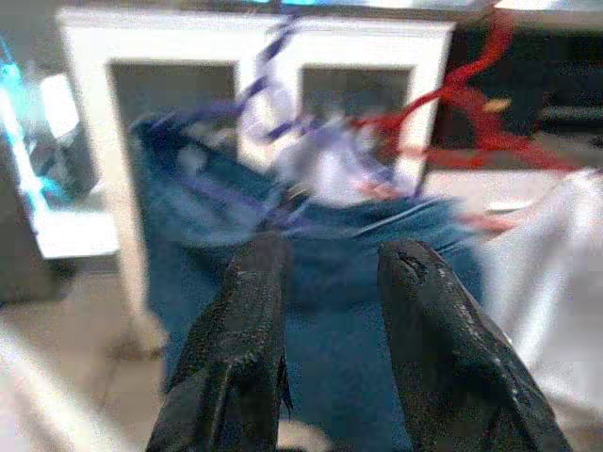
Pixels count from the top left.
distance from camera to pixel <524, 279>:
33.7cm.
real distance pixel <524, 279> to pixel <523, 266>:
1.2cm.
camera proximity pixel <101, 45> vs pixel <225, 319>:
Pixel <225, 319>.
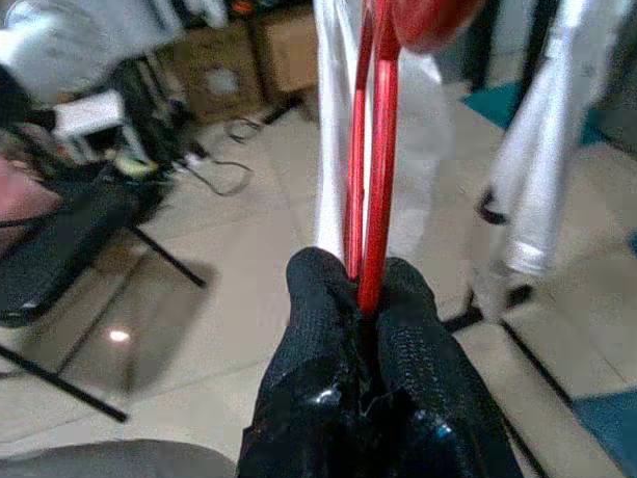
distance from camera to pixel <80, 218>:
88.8cm.
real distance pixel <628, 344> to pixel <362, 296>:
108.6cm.
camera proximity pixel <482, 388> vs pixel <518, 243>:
Pixel <482, 388>.
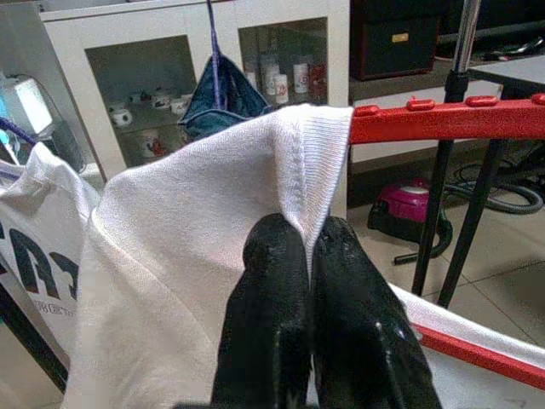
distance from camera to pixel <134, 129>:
96.5cm.
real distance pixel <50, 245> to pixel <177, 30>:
63.3cm.
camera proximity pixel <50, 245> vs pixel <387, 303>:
Pixel <387, 303>.
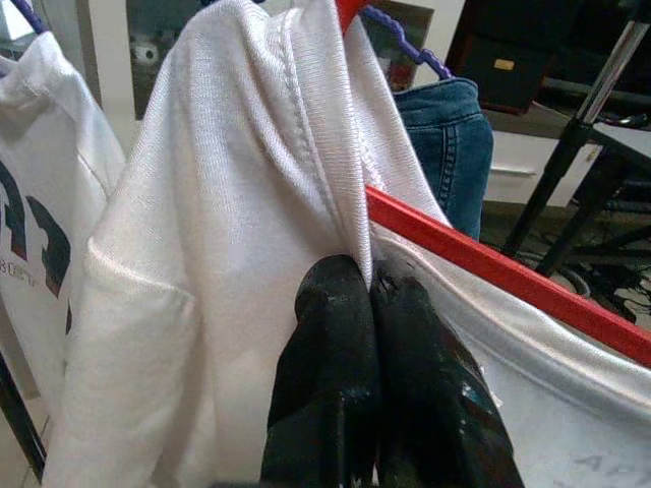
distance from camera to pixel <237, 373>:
12.6cm.
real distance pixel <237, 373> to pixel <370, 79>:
9.1cm.
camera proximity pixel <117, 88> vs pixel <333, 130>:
Pixel <333, 130>.
